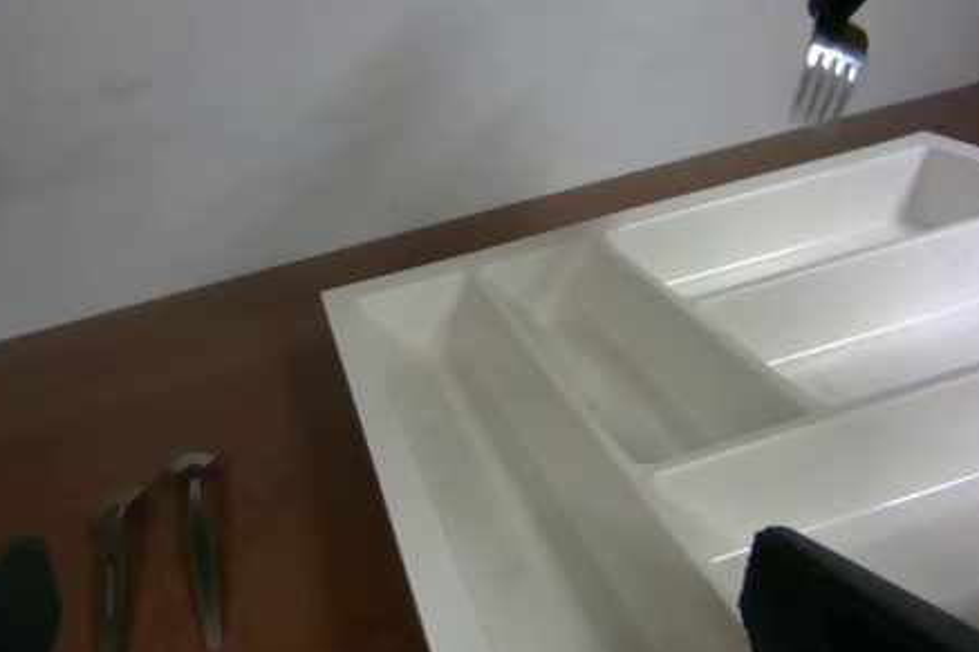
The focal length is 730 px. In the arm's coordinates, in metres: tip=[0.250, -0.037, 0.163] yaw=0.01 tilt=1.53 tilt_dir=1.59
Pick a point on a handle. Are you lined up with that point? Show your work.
Handle: pixel (202, 520)
Where the gripper would land if lowered vertically: below the picture
Offset right in the picture ≈ -0.132 m
Offset up in the picture ≈ 0.201 m
Picture right, in the arm's axes = (cos(yaw), sin(yaw)) = (cos(0.01), sin(0.01)) = (1.000, 0.010)
Picture up, in the arm's axes = (-sin(yaw), cos(yaw)) = (-0.010, 1.000)
Move = offset right × picture right + offset up × picture up = -0.132 × (1.000, 0.010) + 0.201 × (-0.010, 1.000) = (-0.134, 0.200) m
New position = tip + move = (0.250, -0.037) + (-0.134, 0.200) = (0.116, 0.163) m
Distance to move = √((-0.134)² + 0.200²) = 0.241 m
Lined up (within 0.02 m)? 0.241 ≥ 0.02, so no
